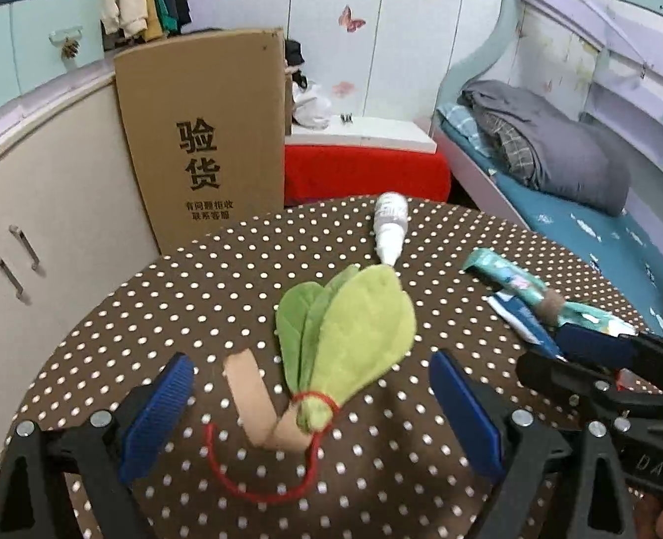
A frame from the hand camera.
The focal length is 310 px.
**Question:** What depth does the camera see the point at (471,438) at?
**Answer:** 0.076 m

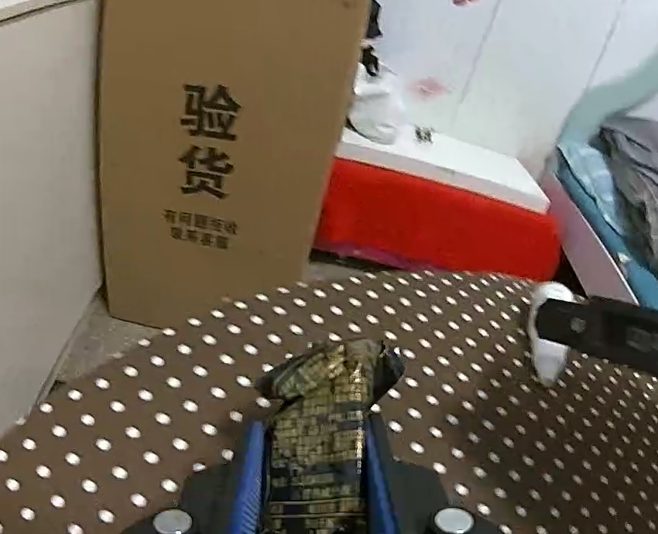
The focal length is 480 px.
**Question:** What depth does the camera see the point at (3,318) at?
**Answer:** 0.619 m

